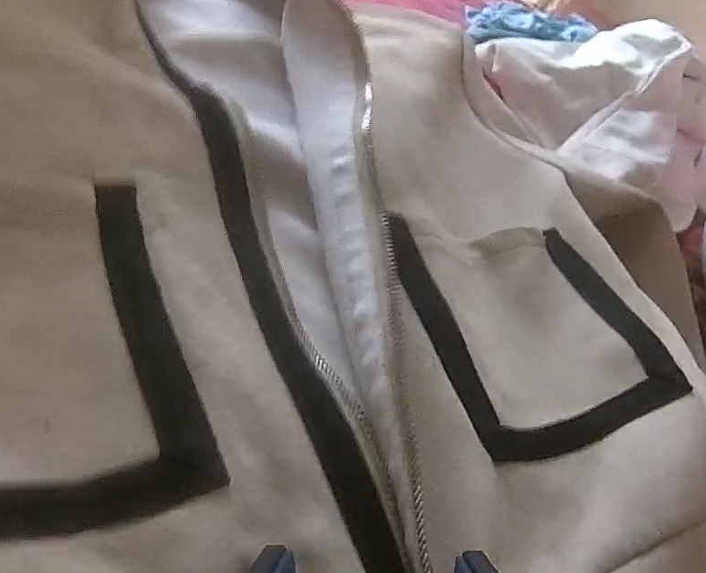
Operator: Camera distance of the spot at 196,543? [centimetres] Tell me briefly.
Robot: 15.7 centimeters from the camera.
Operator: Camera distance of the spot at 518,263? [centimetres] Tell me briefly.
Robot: 32.4 centimeters from the camera.
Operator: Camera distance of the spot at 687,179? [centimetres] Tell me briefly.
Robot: 56.6 centimeters from the camera.
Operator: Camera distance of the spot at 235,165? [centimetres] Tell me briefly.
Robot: 26.9 centimeters from the camera.
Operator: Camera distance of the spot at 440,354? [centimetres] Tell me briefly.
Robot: 25.8 centimeters from the camera.
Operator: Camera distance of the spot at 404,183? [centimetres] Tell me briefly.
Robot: 32.5 centimeters from the camera.
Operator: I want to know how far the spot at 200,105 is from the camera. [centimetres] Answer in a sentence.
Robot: It's roughly 28.1 centimeters from the lens.
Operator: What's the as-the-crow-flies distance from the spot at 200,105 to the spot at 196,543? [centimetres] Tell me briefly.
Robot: Roughly 19.0 centimeters in a straight line.
